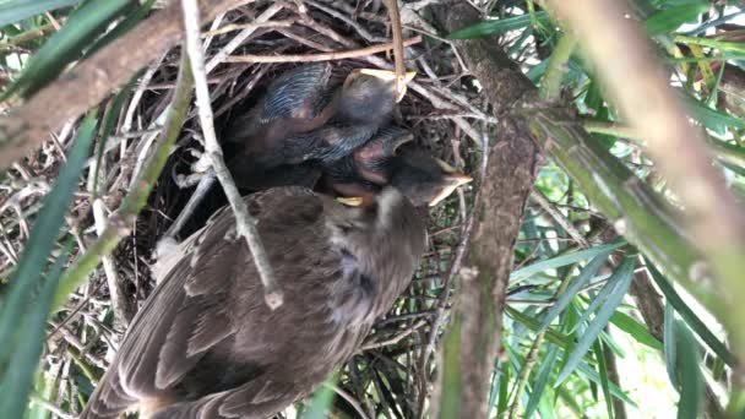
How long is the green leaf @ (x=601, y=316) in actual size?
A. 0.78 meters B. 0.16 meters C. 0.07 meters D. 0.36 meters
C
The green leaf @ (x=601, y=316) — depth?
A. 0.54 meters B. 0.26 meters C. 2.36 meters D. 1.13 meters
A
